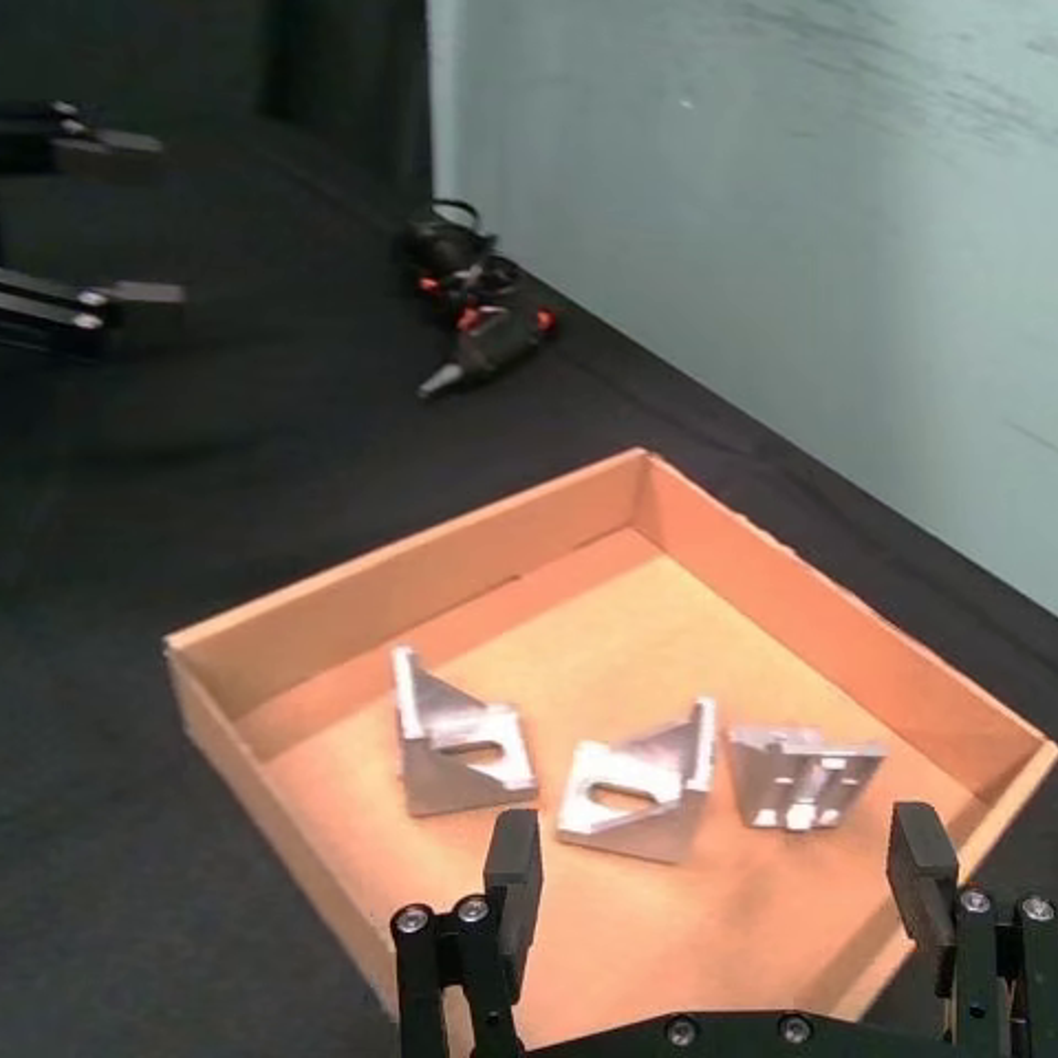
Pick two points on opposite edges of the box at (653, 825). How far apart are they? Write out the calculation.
Real size ≈ 20.1 cm
Edge pixels: (316, 575), (877, 991)
Apparent size = √((877 − 316)² + (991 − 575)²) = 698 px
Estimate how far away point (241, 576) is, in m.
0.325
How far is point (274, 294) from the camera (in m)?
0.492
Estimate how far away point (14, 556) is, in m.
0.309
